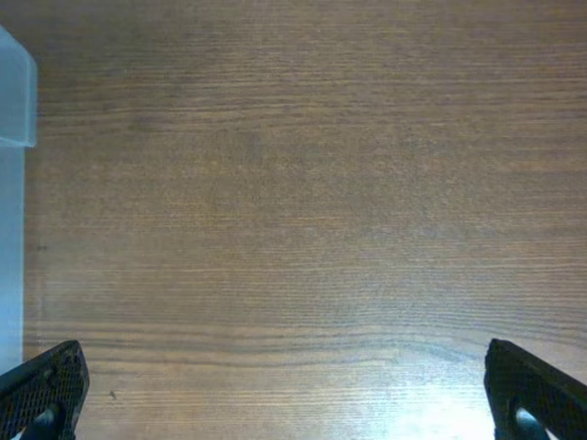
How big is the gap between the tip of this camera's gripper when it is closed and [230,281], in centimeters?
18.7

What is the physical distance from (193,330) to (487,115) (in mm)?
260

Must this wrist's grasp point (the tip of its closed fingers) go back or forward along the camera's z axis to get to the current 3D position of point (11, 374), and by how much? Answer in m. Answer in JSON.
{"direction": "back", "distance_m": 0.021}

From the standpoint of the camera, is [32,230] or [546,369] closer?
[546,369]

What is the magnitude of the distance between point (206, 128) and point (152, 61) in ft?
0.21

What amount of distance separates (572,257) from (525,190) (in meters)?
0.06

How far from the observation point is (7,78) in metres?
0.25

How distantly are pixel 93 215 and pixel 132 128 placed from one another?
68mm

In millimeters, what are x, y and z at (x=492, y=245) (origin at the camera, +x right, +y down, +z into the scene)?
(141, 18, 287)

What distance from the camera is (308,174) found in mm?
283

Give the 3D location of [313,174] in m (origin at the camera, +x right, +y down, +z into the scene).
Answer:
(0.014, -0.033, 0.283)

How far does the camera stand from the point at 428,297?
283 mm

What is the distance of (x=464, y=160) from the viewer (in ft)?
0.95

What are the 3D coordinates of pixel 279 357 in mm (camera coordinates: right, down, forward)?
(-10, 96, 276)

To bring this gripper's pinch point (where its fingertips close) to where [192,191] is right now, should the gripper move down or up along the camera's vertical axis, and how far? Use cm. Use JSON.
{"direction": "up", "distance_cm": 5.5}

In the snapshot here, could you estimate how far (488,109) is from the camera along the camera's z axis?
29.2 cm

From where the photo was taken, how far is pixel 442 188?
0.29 meters

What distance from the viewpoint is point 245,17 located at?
0.29 metres

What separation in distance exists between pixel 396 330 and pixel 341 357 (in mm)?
43

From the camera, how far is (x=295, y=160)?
0.928 feet

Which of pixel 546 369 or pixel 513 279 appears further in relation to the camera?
pixel 513 279

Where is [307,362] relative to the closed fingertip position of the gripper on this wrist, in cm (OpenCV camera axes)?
(1.4, 6.5, 18.2)

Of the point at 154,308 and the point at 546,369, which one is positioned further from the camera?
the point at 154,308

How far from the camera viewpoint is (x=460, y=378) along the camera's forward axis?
0.28m
